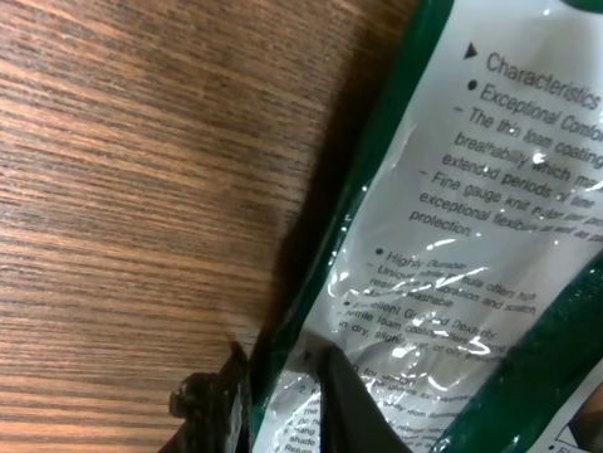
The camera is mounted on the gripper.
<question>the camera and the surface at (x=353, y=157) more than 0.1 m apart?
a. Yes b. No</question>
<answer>b.</answer>
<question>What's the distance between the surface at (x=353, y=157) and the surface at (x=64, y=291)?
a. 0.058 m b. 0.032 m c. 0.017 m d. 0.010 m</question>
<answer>a.</answer>
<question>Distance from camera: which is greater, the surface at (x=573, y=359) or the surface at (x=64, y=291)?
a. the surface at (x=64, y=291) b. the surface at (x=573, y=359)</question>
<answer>b.</answer>
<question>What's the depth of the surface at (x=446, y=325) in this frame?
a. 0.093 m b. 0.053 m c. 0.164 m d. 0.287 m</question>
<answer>a.</answer>
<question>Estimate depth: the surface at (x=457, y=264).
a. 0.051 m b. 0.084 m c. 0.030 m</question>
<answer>b.</answer>
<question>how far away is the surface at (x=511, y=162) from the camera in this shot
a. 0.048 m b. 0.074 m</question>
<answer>b.</answer>
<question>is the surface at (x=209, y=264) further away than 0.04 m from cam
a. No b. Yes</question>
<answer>b.</answer>
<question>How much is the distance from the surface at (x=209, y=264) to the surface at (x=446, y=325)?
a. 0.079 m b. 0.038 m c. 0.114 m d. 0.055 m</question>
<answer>d.</answer>
